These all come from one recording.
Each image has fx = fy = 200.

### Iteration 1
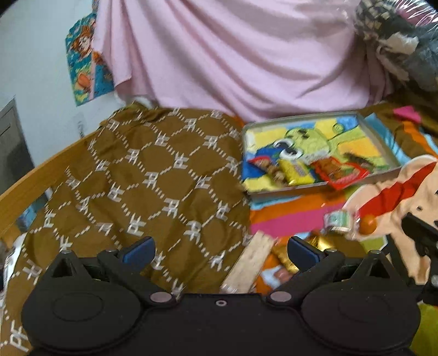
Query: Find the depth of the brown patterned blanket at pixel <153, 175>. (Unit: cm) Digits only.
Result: 38.1
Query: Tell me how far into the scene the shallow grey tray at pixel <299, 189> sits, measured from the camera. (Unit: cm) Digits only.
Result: 36.3
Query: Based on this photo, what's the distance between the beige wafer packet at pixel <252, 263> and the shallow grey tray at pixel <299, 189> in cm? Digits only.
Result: 17.2
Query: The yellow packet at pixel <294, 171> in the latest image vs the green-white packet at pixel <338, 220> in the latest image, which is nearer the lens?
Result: green-white packet
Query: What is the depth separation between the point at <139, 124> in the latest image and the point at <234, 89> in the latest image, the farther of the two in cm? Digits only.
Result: 11.9

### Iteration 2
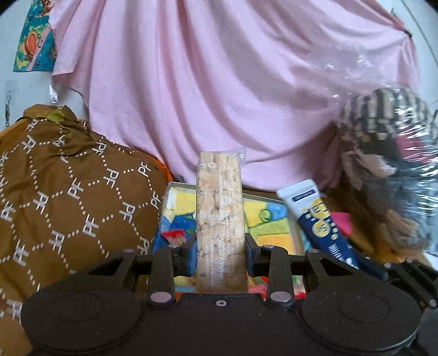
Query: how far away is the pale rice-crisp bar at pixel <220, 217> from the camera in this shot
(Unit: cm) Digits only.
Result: 14.8
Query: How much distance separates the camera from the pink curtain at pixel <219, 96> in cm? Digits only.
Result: 47.6
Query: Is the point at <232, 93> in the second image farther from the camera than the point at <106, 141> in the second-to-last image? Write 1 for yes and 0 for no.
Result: 1
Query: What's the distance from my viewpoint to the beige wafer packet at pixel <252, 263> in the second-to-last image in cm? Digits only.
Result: 26.7
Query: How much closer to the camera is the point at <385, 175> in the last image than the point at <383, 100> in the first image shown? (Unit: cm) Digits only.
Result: 8.2
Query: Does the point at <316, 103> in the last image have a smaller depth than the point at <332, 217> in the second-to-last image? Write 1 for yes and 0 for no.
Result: 0
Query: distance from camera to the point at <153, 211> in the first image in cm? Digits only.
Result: 34.2
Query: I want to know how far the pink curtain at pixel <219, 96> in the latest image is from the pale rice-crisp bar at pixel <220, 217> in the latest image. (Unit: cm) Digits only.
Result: 41.4
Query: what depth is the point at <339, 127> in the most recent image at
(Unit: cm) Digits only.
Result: 48.4
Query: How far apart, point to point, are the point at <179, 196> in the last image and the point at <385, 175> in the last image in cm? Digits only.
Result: 54.3
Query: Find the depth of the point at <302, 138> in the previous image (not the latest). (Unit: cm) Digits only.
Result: 49.3
